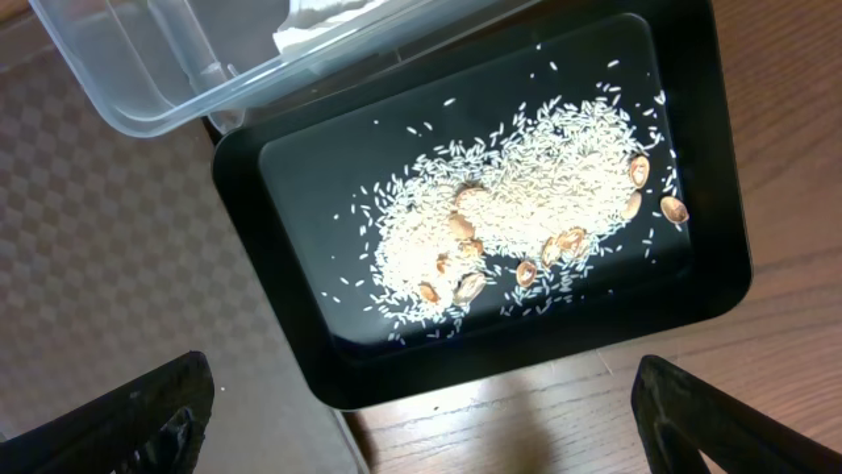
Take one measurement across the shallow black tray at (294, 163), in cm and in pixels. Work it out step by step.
Real span ≈ 27.8 cm
Opposite edges: (252, 262), (731, 137)
Span in pixels = sqrt((731 - 252)^2 + (262 - 137)^2) = 495 px
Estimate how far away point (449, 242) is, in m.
0.28
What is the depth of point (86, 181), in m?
0.29
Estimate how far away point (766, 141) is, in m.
0.26
